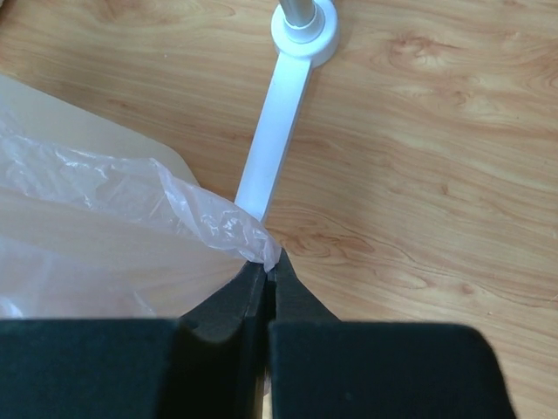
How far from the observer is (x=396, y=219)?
317 mm

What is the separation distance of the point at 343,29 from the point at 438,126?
0.396 ft

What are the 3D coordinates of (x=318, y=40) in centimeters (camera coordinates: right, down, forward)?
(3.3, -13.9, 30.7)

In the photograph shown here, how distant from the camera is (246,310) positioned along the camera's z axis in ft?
0.280

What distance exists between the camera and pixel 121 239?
0.636 ft

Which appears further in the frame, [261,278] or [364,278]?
[364,278]

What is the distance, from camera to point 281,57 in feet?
1.055

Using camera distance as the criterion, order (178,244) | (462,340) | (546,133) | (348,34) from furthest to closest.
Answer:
(348,34), (546,133), (178,244), (462,340)

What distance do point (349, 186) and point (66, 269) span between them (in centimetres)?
22.3

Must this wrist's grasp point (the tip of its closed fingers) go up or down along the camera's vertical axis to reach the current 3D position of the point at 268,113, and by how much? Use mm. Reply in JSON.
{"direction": "up", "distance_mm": 102}

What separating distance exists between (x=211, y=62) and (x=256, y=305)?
12.84 inches

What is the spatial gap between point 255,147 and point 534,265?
24.6cm

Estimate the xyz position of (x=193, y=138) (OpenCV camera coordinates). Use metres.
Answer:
(-0.083, -0.069, 0.367)

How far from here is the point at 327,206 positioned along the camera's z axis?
0.332m

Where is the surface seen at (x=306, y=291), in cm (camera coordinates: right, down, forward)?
(0.7, 2.1, 9.8)

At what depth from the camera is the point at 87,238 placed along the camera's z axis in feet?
0.634

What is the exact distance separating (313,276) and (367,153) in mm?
118

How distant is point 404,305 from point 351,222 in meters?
0.083

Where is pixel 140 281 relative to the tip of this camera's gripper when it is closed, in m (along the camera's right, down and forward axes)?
(-0.068, 0.018, 0.045)

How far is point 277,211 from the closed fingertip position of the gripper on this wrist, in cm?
19.5

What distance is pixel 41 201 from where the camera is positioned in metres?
0.192

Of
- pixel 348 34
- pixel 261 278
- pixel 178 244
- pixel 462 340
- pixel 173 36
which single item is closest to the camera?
pixel 462 340

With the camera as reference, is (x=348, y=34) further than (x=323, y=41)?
Yes

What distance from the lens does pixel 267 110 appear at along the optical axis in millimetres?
325

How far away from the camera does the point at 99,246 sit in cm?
19.3

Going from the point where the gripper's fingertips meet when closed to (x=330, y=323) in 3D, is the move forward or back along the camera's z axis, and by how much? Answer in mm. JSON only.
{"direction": "back", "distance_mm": 115}

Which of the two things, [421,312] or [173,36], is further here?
[173,36]
